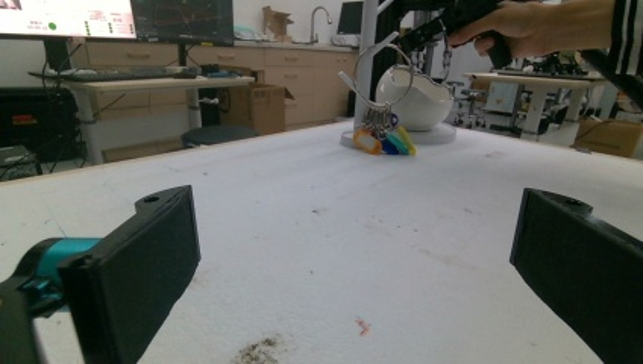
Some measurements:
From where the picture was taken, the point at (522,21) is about 0.41 m away.
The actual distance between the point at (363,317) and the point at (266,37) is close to 3.27 m.
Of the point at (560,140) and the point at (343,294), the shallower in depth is the point at (343,294).
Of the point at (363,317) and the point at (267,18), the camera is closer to the point at (363,317).
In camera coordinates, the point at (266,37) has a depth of 3.07 m.
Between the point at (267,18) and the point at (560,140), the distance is 2.58 m.
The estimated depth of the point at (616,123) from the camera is 2.38 m.
